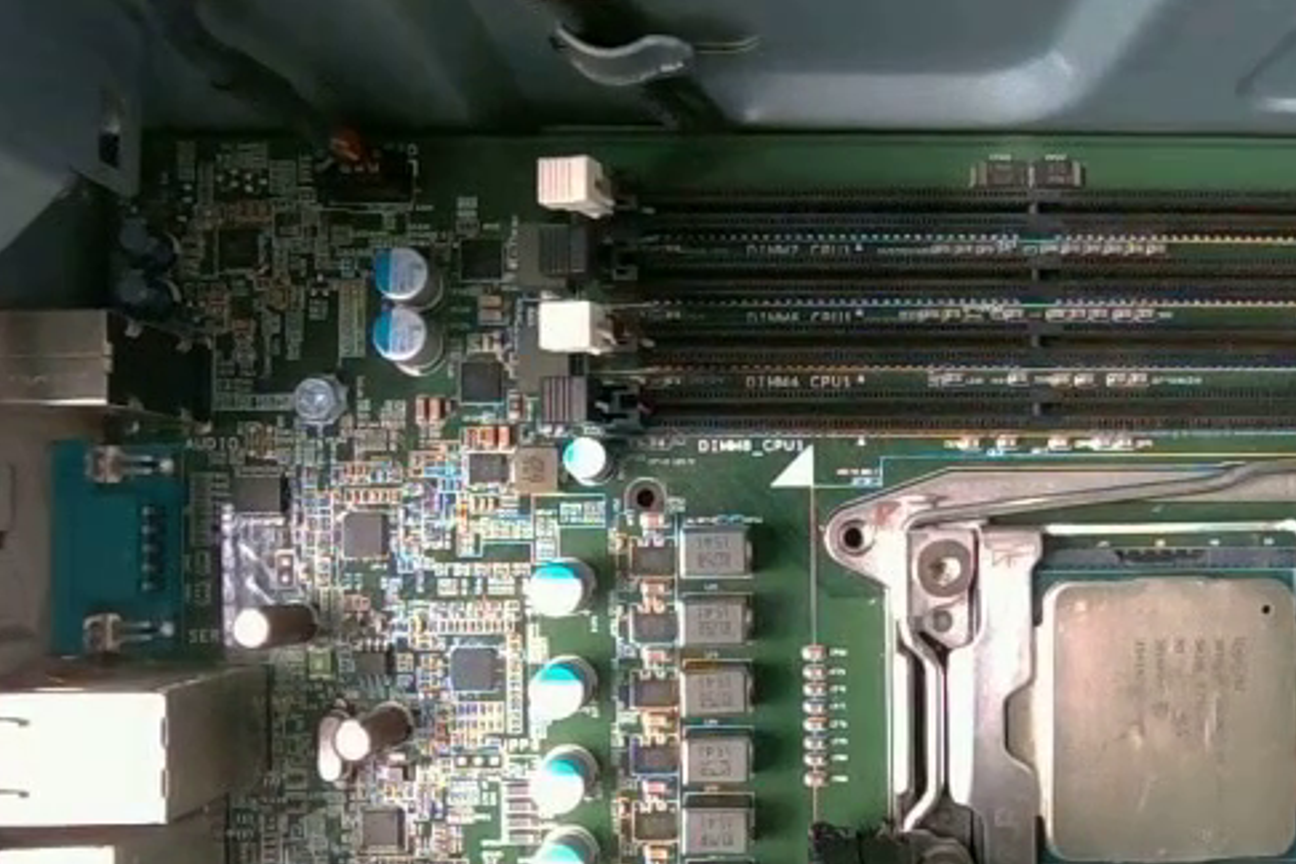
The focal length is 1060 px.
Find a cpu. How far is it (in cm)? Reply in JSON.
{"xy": [1169, 724], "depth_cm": 16.0}
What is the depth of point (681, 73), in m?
0.151
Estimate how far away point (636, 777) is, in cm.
16.6
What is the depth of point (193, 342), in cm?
16.3
